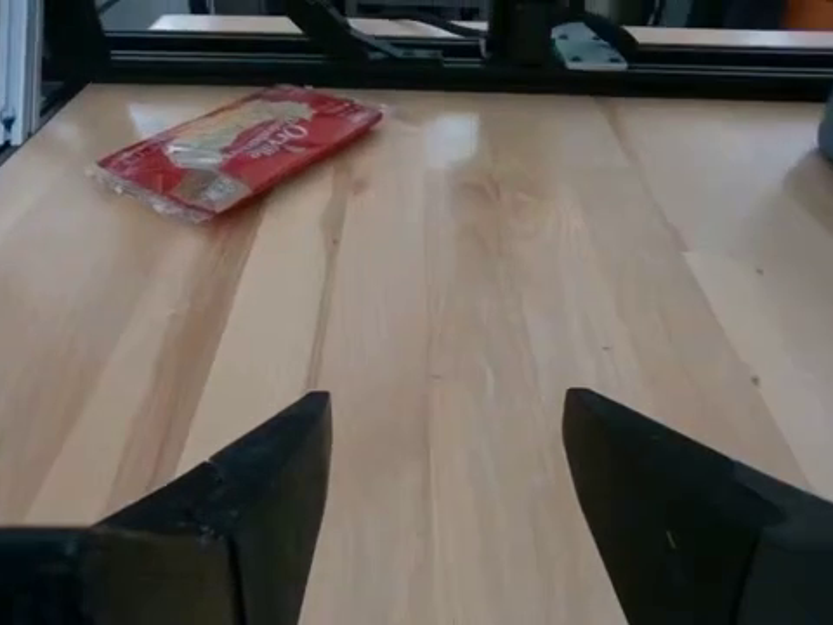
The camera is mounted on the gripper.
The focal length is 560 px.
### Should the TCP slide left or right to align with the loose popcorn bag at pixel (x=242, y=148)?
Left.

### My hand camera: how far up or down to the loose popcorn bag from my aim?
Up by 3.0 centimeters.

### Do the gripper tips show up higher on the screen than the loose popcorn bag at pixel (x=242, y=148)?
No.

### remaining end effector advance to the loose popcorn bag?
Approximately 26.5 centimeters.

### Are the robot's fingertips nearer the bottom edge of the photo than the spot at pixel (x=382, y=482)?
No.

